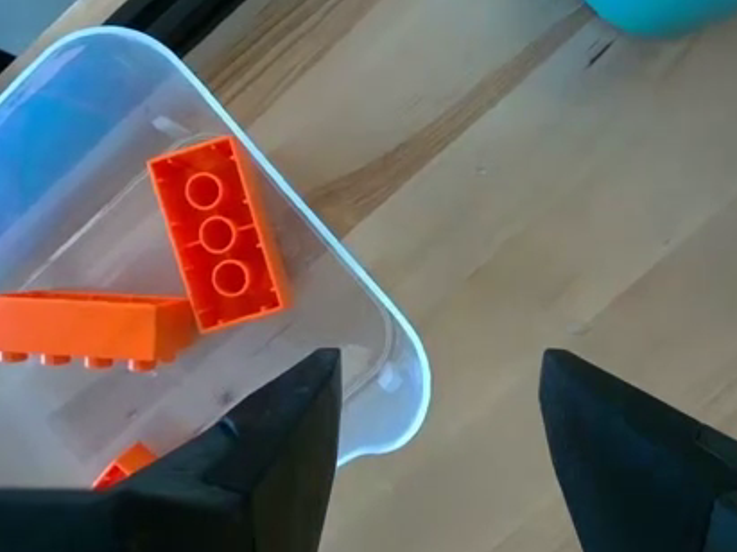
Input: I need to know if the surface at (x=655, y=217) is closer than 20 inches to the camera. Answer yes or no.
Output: Yes.
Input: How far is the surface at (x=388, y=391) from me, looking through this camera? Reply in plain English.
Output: 9.0 inches, roughly.
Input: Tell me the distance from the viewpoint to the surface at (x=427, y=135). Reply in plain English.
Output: It's 8.8 inches away.
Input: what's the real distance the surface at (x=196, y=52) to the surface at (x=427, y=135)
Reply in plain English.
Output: 3.8 inches or so.
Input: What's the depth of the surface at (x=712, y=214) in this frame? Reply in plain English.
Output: I'd say 8.4 inches.
